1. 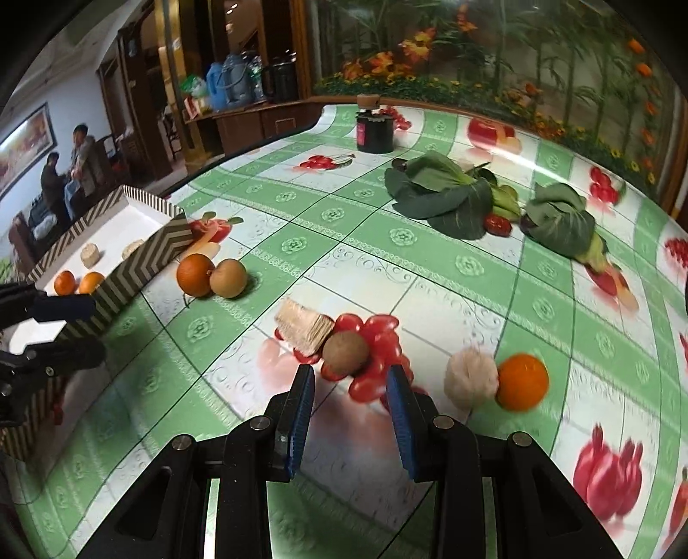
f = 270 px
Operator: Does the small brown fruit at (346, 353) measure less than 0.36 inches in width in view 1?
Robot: no
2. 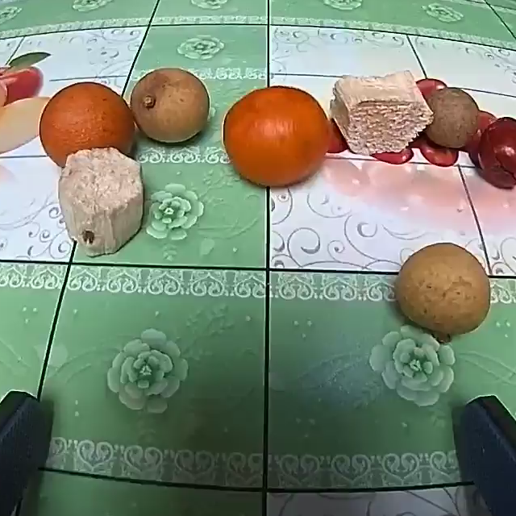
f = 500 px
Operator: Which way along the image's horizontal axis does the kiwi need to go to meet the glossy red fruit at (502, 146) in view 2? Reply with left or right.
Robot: right
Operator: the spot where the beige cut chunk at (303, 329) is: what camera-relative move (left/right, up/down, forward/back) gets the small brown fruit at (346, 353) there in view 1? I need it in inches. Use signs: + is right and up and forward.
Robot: (-0.8, 0.4, 0.2)
